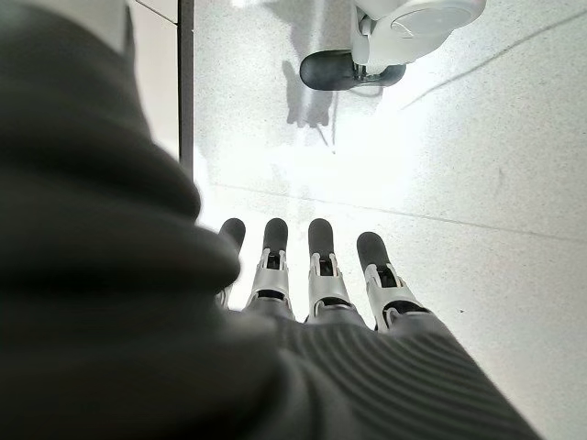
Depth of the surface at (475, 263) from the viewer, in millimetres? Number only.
573
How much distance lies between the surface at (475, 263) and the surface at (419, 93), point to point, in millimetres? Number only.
367
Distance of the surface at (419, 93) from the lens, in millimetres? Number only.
517
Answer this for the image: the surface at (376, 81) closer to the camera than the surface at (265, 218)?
yep
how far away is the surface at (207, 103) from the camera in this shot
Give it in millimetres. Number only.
591
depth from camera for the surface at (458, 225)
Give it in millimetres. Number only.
561
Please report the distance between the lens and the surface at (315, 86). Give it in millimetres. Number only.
526
